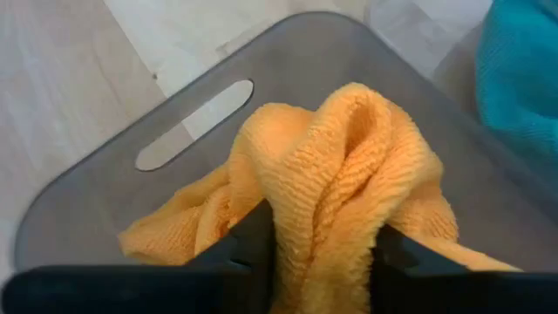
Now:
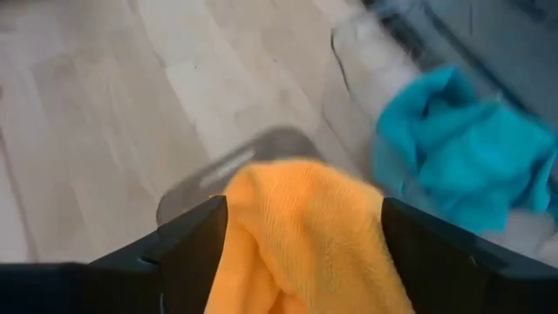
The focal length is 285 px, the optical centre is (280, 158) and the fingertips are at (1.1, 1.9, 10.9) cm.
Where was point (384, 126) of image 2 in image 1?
[501, 15]
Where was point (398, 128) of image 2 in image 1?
[531, 17]
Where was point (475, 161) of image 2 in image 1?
out of view
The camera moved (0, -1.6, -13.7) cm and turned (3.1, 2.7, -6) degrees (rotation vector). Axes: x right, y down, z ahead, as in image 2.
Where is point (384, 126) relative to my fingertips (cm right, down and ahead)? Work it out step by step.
Match in image 1: (501, 15)
Lens distortion: small
Corrected for the turn = (501, 15) rotated by (-3.1, -2.7, 6) degrees = (488, 60)
Parallax in x = 488 - 384 = 104 px
Pixels from centre = 488 - 280 = 208 px
Depth = (focal length * move right - pixels from centre * move ahead) / parallax = (285 * 0 - 208 * (-13.7)) / 104 = (0 - (-2849.6)) / 104 = 2849.6 / 104 = 27.4 cm
Right of the camera = (x - centre x) * depth / focal length = (384 - 280) * 27.4 / 285 = 10.0 cm
Down from the camera = (y - centre y) * depth / focal length = (126 - 158) * 27.4 / 285 = -3.1 cm
Offset = (right, down, depth) - fingertips = (10.0, -3.1, 27.4) - (1.1, 1.9, 10.9) = (8.9, -5.0, 16.5) cm
Is that point where the fingertips would close? no
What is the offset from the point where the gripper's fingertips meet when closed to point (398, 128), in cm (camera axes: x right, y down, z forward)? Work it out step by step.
Match in image 1: (531, 17)
Lens distortion: small
Corrected for the turn = (531, 17) rotated by (-3.1, -2.7, 6) degrees = (515, 65)
Parallax in x = 515 - 398 = 117 px
Pixels from centre = 515 - 280 = 235 px
Depth = (focal length * move right - pixels from centre * move ahead) / parallax = (285 * 0 - 235 * (-13.7)) / 117 = (0 - (-3219.5)) / 117 = 3219.5 / 117 = 27.5 cm
Right of the camera = (x - centre x) * depth / focal length = (398 - 280) * 27.5 / 285 = 11.4 cm
Down from the camera = (y - centre y) * depth / focal length = (128 - 158) * 27.5 / 285 = -2.9 cm
Offset = (right, down, depth) - fingertips = (11.4, -2.9, 27.5) - (1.1, 1.9, 10.9) = (10.3, -4.8, 16.6) cm
Is that point where the fingertips would close? no
